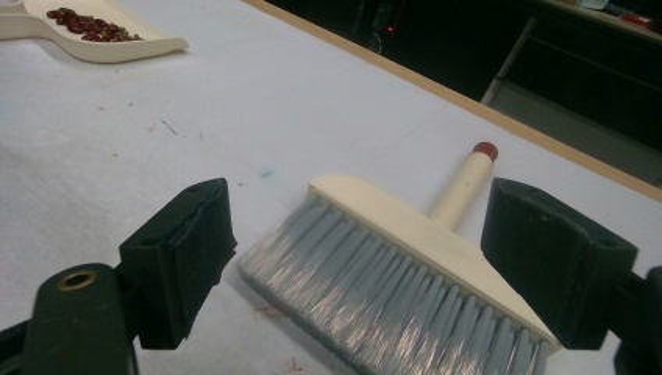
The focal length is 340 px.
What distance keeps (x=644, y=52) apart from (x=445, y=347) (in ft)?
3.525

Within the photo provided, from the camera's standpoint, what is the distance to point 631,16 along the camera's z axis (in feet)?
3.297

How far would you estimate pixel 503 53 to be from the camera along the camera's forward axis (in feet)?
4.849

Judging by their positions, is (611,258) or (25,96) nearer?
(611,258)

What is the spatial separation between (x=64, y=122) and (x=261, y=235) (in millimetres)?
167

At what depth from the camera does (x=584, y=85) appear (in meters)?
1.358

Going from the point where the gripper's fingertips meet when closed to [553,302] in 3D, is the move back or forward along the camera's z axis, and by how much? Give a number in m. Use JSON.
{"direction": "back", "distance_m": 0.041}

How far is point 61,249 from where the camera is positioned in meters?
0.173

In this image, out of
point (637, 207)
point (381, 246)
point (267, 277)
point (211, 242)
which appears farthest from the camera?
point (637, 207)

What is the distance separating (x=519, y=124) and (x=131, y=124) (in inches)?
18.27

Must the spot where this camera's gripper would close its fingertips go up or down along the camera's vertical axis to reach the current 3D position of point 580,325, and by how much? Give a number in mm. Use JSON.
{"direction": "down", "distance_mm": 21}

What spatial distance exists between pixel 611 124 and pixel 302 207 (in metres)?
1.649

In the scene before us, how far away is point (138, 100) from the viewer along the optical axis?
27.8 cm

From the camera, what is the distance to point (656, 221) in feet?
1.062

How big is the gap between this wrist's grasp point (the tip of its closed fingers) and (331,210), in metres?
0.099

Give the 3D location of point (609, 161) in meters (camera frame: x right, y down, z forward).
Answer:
(1.175, -0.107, 1.416)

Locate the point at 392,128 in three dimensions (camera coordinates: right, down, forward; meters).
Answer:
(0.062, -0.058, 0.339)

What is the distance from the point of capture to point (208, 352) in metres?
0.155

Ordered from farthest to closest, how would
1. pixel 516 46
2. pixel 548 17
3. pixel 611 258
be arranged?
pixel 516 46 > pixel 548 17 > pixel 611 258

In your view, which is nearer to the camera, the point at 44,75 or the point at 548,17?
the point at 44,75

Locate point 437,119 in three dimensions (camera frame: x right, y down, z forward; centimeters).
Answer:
(11.9, -7.5, 37.6)

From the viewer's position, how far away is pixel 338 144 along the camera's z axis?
29.8cm

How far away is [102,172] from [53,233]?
5.0 centimetres

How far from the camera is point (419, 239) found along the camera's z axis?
19.8cm

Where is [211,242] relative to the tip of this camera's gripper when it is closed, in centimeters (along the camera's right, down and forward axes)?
(-3.8, 0.7, -2.9)

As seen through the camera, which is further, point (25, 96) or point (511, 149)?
point (511, 149)
